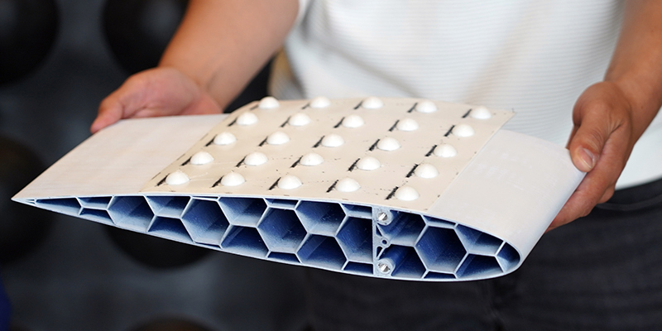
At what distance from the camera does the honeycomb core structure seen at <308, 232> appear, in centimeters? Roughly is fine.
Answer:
76 cm.
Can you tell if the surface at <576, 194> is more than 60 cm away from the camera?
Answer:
Yes.
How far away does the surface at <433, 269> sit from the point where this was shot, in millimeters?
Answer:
749 mm.
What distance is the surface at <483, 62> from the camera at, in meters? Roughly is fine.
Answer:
1.02 m.
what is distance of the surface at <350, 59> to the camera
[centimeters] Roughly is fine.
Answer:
108 cm.
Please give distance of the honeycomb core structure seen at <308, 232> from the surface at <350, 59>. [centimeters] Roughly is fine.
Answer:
37 cm.
